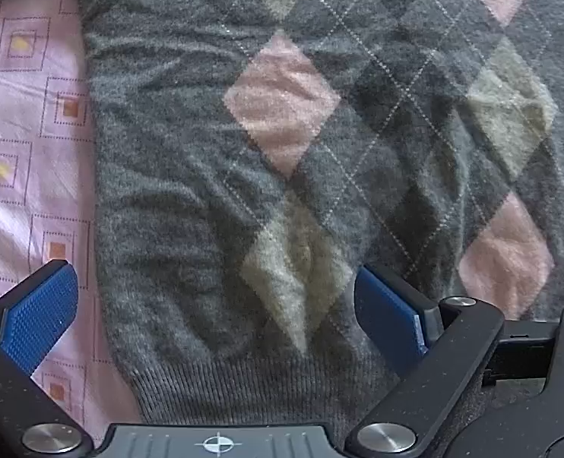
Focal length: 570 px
Query: For this image, determine the depth of the point at x=464, y=252. Report lengths in mm. Just the number.
Result: 325
Query: 600 millimetres — is the point at x=540, y=284 closer than that to the camera?
Result: Yes
Query: How far apart, point to point, are the point at x=540, y=284 and the point at x=80, y=398 in mm? Just the number.
Result: 281
Query: Straight-line distance, the point at x=60, y=356 to the point at x=464, y=252 in mm? Just the number.
Result: 245
Query: Along the viewing direction, how far away is the point at x=80, y=398 in mm? Just the number.
Result: 309
Query: Between the point at x=130, y=364 and the point at x=438, y=67, how far is it in mm? Just the number.
Result: 253
Query: Depth estimate for the point at x=525, y=207, please. Report lengths in mm. Just the number.
Result: 327
